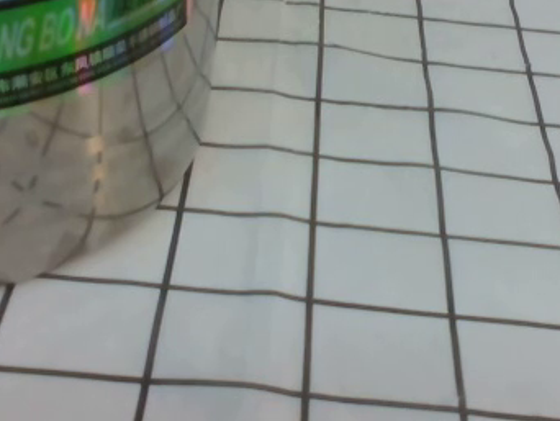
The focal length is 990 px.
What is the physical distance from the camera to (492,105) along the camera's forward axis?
41.6cm

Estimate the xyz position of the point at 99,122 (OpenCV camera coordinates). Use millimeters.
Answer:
(-53, -26, 292)

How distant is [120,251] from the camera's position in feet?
1.079

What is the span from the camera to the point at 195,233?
340 mm

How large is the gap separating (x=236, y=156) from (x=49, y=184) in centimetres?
9.4

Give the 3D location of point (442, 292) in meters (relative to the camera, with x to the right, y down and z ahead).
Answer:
(0.055, 0.028, 0.331)

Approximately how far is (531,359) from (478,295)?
0.029 metres

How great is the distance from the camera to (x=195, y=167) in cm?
36.5

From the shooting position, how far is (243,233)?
0.343 m

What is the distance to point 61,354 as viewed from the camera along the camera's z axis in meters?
0.296

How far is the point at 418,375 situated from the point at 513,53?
0.653 feet

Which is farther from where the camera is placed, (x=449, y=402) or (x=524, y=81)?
(x=524, y=81)

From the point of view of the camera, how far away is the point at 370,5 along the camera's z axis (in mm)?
465

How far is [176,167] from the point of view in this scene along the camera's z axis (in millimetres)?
346

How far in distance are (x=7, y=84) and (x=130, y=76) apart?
0.140ft

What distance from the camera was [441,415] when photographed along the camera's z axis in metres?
0.294

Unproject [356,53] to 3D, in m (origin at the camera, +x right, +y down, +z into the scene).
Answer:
(0.033, -0.069, 0.435)

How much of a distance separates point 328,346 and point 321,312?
14 mm

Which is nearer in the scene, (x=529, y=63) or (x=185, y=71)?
(x=185, y=71)

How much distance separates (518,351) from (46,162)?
15.8 cm
